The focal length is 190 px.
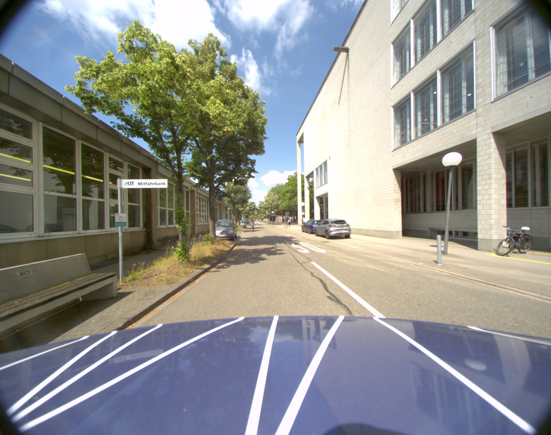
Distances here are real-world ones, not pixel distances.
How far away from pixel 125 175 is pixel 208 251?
5.04 metres

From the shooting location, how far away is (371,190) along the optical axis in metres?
15.3

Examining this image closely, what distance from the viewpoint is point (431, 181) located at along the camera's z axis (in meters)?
13.4

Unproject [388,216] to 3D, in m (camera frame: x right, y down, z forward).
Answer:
(7.74, -0.23, 13.34)

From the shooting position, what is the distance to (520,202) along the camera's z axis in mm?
10210

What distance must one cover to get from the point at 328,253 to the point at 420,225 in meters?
8.89

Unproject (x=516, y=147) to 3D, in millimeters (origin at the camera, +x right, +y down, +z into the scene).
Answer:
(10826, -3249, 8740)

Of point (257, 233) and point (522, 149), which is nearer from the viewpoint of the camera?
point (522, 149)

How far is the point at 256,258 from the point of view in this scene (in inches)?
334

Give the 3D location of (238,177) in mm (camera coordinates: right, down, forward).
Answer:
(-2615, -2896, 13420)

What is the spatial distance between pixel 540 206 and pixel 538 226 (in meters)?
2.63

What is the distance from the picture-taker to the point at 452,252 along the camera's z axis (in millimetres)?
8798

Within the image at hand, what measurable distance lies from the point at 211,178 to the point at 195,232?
8804 mm

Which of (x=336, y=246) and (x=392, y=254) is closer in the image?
(x=392, y=254)

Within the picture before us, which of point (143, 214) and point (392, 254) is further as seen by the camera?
point (143, 214)

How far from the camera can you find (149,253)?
9.61 m

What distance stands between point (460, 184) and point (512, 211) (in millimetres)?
2901

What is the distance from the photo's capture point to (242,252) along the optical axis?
10.1 m

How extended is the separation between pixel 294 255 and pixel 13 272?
27.1 ft

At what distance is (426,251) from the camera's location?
9.39 m

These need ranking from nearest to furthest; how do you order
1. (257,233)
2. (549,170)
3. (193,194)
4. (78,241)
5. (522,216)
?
(78,241) < (549,170) < (522,216) < (193,194) < (257,233)

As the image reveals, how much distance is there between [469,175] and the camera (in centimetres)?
1365

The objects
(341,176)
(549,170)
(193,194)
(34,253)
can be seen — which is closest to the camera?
(34,253)
